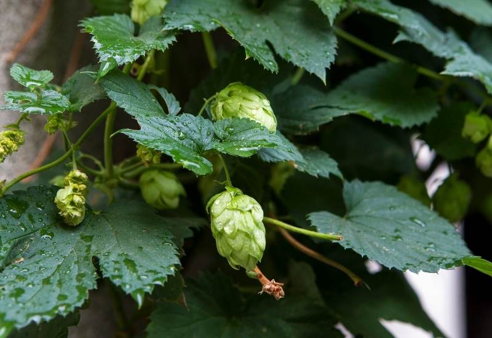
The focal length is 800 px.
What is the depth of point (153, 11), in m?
0.414
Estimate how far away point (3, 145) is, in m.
0.356
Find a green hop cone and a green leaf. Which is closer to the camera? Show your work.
Green hop cone: pixel (237, 227), depth ≈ 34.0 cm
Green leaf: pixel (393, 229), depth ≈ 40.5 cm
Depths: 34.0 < 40.5
Closer to the camera: green hop cone
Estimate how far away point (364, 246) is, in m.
0.382
